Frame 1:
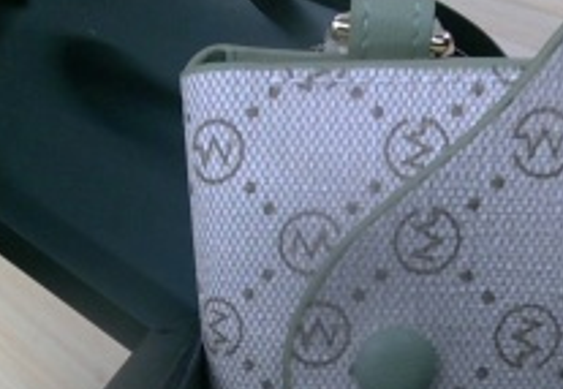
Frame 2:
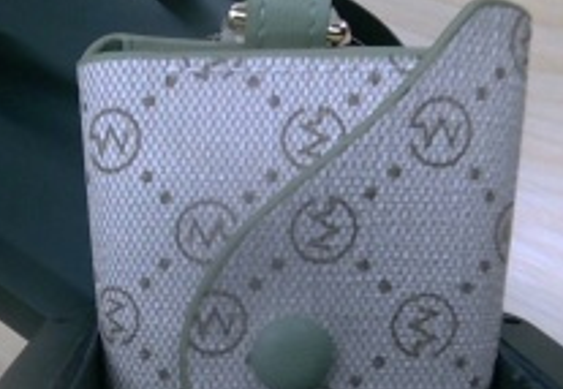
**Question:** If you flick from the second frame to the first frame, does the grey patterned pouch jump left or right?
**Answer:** right

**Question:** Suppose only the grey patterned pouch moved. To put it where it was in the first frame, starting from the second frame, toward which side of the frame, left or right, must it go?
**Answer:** right

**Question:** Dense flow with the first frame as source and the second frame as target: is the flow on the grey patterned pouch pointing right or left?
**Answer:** left

